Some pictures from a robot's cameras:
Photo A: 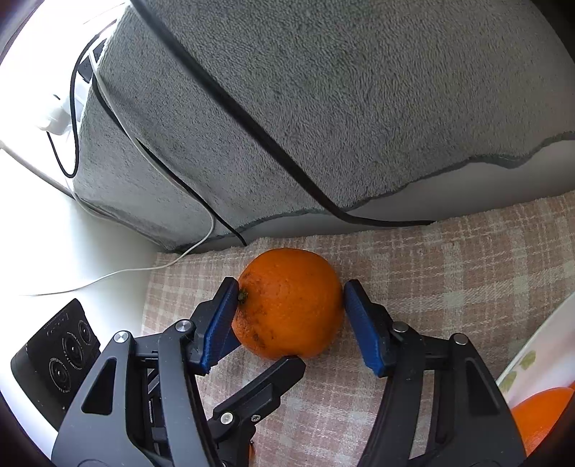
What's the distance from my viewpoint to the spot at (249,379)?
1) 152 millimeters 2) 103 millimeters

1)

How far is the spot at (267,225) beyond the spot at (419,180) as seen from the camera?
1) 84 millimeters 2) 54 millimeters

1)

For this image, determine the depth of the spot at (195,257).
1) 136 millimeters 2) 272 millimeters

2)

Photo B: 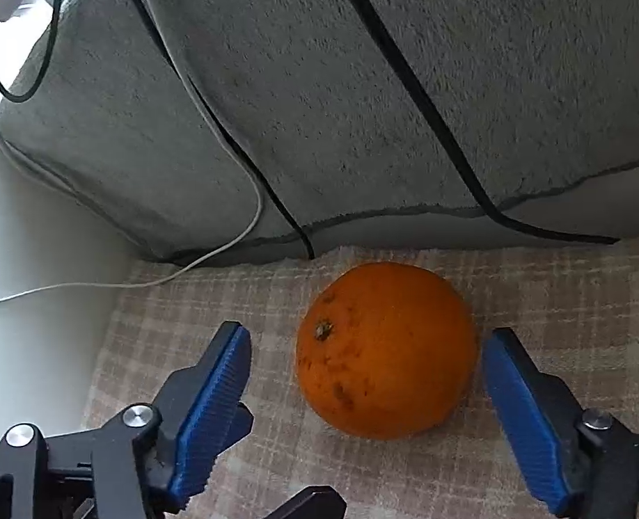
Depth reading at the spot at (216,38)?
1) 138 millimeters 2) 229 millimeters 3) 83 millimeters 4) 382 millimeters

1)

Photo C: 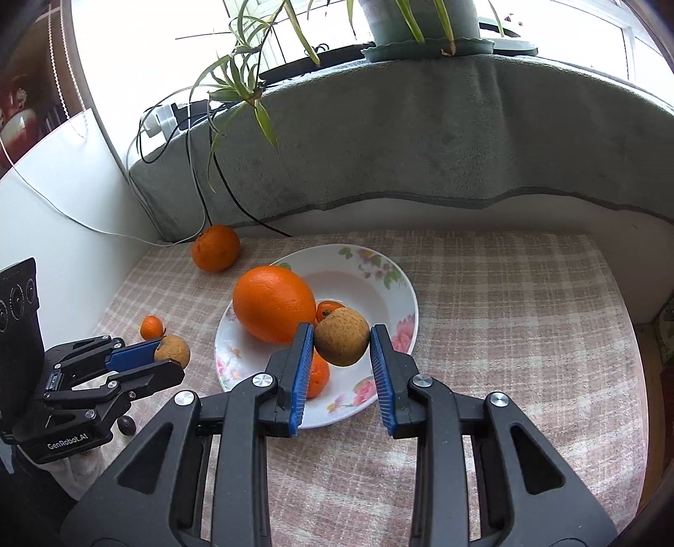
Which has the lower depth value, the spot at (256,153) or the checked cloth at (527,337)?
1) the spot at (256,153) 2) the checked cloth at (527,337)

2)

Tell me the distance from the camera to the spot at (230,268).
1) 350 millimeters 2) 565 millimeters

1)

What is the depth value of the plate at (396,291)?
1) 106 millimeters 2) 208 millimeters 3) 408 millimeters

2)

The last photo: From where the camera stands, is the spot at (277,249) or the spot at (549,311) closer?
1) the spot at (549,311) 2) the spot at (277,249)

1)

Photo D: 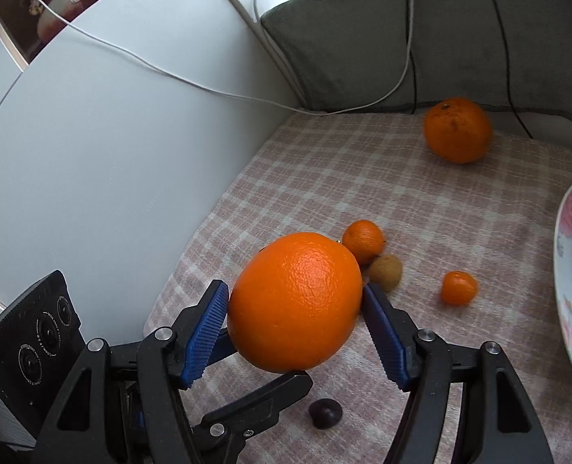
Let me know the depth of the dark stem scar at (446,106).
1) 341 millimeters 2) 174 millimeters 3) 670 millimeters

2)

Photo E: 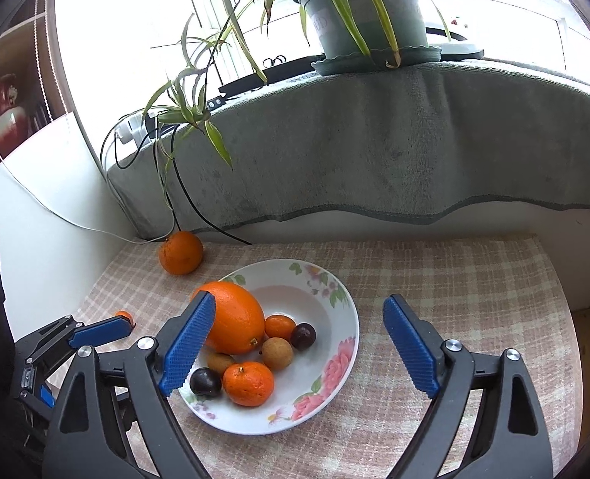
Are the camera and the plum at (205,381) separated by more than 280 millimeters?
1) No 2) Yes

1)

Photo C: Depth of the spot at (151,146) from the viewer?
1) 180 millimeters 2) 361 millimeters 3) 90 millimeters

2)

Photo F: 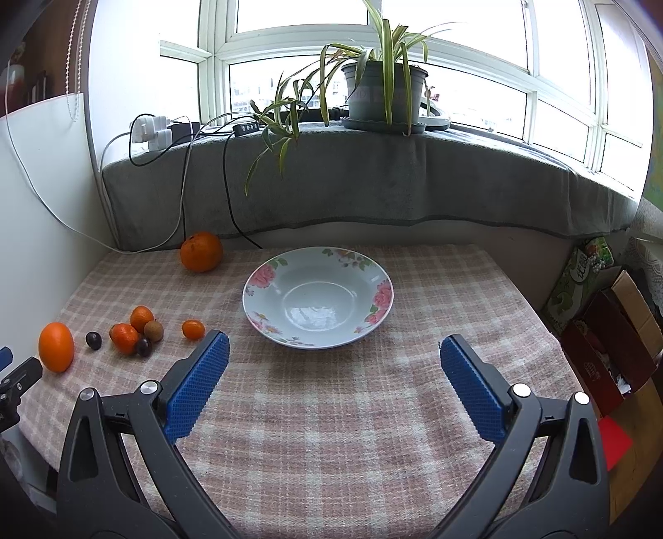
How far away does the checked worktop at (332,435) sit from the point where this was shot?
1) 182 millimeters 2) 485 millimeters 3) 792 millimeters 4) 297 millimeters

1)

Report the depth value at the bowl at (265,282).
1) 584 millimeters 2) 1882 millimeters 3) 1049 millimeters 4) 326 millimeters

4)

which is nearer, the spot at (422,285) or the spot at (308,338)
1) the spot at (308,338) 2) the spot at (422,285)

1)

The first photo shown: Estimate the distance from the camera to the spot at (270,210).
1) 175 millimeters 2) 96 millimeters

1)

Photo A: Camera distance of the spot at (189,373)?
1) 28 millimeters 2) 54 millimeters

2)

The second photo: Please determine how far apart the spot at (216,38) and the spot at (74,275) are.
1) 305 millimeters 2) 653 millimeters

1)

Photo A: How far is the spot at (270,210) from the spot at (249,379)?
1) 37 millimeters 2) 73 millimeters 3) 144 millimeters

3)

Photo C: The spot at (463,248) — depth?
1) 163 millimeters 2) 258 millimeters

2)

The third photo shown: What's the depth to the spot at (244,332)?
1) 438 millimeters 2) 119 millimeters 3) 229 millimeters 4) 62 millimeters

3)

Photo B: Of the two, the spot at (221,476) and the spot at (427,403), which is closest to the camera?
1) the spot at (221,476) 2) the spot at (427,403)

2)

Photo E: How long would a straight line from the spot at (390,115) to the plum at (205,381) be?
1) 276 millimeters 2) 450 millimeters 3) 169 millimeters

1)

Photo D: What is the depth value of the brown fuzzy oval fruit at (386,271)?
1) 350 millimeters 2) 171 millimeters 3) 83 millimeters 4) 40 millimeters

2)

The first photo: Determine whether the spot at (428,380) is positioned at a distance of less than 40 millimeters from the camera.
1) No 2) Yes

1)

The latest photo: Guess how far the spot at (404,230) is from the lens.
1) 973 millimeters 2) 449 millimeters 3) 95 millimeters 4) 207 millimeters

2)

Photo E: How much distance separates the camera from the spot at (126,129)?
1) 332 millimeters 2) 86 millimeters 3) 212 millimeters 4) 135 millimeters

1)

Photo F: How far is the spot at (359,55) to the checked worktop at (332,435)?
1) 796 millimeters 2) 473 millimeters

2)

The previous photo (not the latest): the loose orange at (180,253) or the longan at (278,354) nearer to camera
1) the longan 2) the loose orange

1)

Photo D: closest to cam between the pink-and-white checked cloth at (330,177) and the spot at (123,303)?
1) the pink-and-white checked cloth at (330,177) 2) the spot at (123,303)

1)

